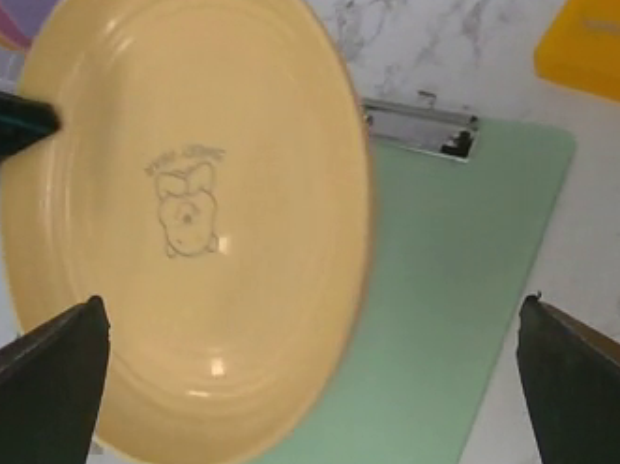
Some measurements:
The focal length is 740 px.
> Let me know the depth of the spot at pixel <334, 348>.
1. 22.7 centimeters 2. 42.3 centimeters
1. 22.7 centimeters
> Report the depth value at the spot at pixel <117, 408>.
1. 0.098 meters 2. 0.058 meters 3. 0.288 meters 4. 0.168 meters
3. 0.288 meters
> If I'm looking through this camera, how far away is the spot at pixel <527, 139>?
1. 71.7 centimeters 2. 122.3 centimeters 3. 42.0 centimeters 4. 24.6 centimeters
3. 42.0 centimeters
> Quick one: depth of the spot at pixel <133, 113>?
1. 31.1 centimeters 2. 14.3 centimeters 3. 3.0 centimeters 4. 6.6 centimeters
1. 31.1 centimeters
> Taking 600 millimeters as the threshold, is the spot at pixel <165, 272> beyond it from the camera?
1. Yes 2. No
2. No
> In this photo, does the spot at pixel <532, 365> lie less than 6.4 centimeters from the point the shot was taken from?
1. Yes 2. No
2. No
